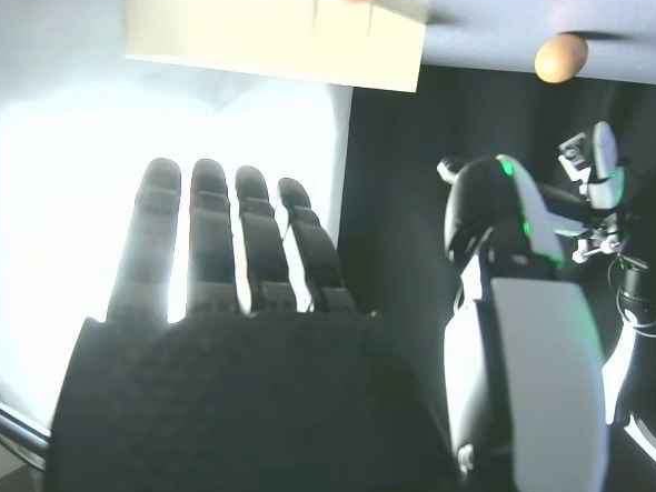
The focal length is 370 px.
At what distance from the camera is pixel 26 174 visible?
1.392 feet

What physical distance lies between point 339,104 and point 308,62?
370 mm

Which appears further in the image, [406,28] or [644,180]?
[644,180]

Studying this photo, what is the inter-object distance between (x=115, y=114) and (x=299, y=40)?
0.888 feet

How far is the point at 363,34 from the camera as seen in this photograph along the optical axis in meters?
0.36

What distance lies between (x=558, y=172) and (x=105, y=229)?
75.1 cm

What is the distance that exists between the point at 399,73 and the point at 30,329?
1.813 feet

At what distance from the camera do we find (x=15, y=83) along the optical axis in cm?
38.6

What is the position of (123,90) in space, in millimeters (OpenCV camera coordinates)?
(-244, -186, 461)

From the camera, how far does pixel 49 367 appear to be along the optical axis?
0.51 m

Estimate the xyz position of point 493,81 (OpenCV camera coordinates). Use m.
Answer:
(0.312, -0.311, 0.709)

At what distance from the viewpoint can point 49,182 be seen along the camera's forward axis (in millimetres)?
442

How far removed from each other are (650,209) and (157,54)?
2.555ft

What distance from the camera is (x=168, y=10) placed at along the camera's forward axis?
11.32 inches

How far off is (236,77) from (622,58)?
1.612 ft

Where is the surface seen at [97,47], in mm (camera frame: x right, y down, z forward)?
(-252, -217, 421)

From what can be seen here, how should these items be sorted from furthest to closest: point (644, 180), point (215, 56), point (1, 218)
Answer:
1. point (644, 180)
2. point (1, 218)
3. point (215, 56)

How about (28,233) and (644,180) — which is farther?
(644,180)

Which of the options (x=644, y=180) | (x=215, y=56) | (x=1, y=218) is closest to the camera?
(x=215, y=56)

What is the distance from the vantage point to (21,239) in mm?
442

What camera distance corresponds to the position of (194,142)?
0.55 metres

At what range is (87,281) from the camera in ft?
1.65

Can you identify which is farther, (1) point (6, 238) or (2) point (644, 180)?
(2) point (644, 180)
